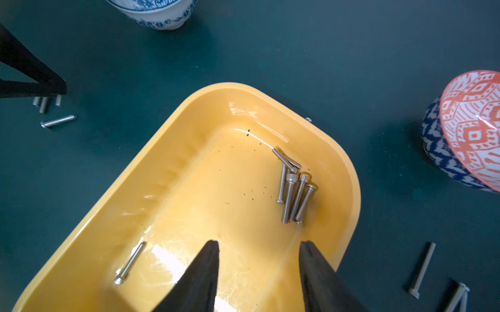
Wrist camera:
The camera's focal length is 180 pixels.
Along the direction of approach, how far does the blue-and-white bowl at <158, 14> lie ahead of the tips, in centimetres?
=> That'd be 19.2 cm.
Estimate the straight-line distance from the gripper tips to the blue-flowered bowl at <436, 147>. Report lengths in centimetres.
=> Something like 20.6 cm.
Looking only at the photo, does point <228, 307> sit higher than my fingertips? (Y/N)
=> N.
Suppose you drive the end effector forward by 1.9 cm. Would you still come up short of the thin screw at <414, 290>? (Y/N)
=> Y.
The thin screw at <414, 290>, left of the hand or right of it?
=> It's right for the thin screw at <414, 290>.
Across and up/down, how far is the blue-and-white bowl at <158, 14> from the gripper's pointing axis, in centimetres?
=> Shift 11.6 cm left and 13.3 cm up.
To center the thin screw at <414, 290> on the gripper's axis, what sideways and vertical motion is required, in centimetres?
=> It's 15.9 cm right and 10.6 cm down in the gripper's frame.
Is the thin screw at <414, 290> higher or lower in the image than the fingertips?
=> The thin screw at <414, 290> is lower in the image.
